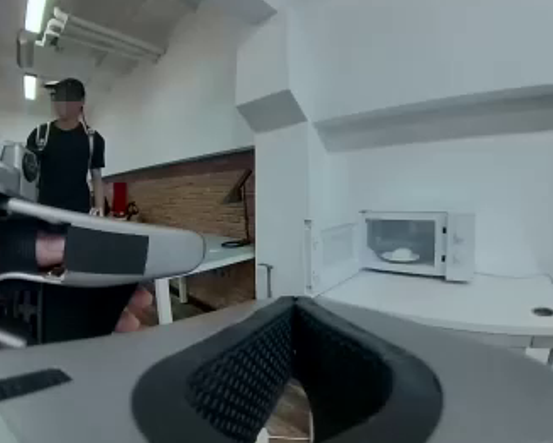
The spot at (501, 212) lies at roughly 33.9 in from the camera.
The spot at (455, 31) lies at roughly 28.8 in from the camera.
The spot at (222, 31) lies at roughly 70.9 in from the camera.
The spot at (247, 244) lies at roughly 71.7 in from the camera.
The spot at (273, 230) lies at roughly 58.4 in from the camera.
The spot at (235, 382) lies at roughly 3.2 in from the camera.
